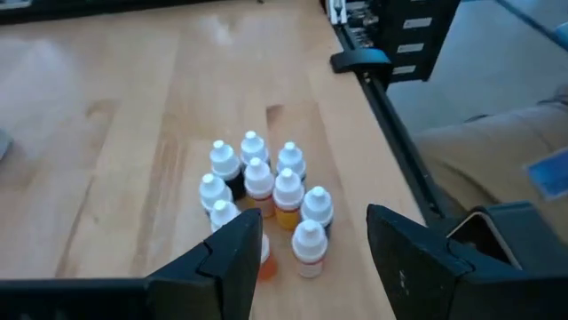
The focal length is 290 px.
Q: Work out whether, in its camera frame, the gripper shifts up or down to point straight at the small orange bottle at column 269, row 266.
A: down
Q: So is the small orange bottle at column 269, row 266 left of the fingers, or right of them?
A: left
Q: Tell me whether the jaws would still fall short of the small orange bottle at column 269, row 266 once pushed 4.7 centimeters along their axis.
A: no
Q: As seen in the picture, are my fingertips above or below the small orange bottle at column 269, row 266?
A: above
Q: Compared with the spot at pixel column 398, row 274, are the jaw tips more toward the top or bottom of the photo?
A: top
